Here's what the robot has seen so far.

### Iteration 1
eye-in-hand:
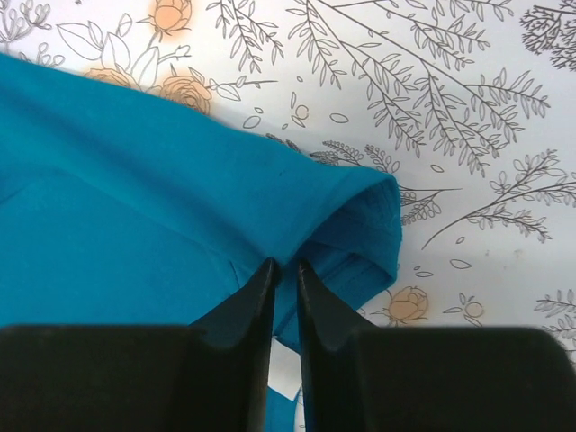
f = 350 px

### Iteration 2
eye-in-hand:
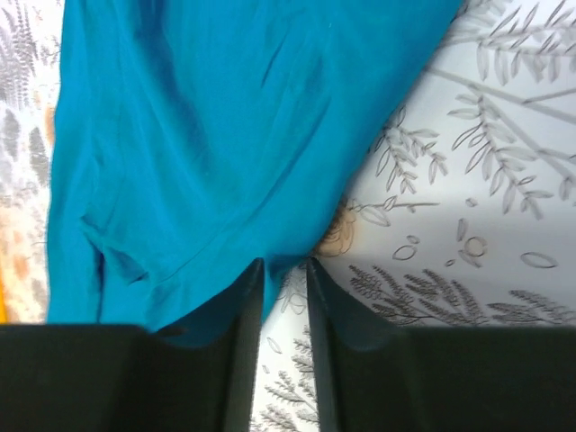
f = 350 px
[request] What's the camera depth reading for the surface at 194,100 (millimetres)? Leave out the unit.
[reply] 178
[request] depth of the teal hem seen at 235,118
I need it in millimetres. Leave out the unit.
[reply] 164
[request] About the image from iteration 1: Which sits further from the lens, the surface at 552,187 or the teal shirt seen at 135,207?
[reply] teal shirt seen at 135,207
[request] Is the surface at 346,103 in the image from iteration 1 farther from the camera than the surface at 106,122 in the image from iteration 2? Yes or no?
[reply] no
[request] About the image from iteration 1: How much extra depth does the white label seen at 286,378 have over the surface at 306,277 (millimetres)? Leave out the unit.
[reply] 73
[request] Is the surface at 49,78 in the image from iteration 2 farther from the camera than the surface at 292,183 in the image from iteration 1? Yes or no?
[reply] yes
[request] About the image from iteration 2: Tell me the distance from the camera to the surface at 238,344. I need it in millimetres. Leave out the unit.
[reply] 82
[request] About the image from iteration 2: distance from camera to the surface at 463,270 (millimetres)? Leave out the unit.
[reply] 114
